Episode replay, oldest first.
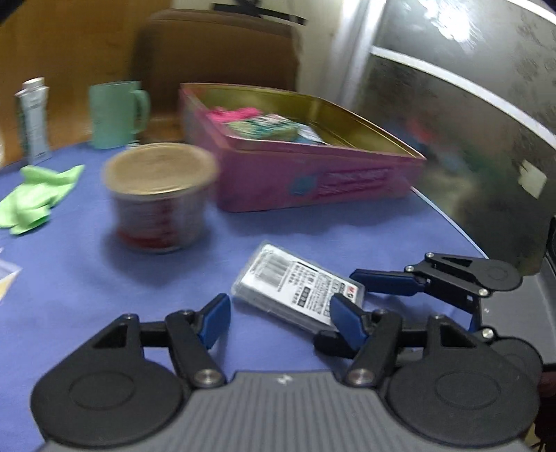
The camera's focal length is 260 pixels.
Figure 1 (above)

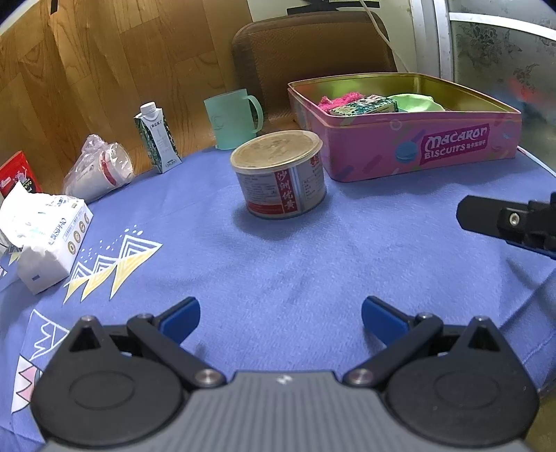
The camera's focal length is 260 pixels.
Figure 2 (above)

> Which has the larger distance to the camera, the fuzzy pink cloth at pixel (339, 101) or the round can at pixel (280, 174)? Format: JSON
{"result": "fuzzy pink cloth"}
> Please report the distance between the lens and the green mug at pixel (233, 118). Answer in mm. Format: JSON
{"result_mm": 403}
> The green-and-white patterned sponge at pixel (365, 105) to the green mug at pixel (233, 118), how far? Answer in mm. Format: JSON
{"result_mm": 227}
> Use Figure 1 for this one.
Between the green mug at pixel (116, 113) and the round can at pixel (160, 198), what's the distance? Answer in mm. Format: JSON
{"result_mm": 265}
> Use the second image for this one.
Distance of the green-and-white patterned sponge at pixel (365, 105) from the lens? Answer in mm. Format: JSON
{"result_mm": 281}
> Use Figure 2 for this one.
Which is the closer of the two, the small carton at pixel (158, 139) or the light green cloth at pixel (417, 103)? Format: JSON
{"result": "light green cloth"}
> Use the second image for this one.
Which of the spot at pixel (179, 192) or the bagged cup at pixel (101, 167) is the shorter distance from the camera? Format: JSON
{"result": "spot at pixel (179, 192)"}
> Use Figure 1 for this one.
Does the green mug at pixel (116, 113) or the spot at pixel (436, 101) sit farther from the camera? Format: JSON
{"result": "spot at pixel (436, 101)"}
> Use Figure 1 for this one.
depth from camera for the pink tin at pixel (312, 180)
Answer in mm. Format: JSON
{"result_mm": 244}
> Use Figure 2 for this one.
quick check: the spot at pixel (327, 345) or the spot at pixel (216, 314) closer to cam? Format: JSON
{"result": "spot at pixel (327, 345)"}
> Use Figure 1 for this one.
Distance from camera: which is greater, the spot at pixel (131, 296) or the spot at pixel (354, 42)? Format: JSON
{"result": "spot at pixel (354, 42)"}
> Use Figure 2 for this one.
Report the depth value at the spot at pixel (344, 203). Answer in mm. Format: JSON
{"result_mm": 232}
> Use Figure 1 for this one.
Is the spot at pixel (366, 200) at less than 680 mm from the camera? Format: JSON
{"result": true}
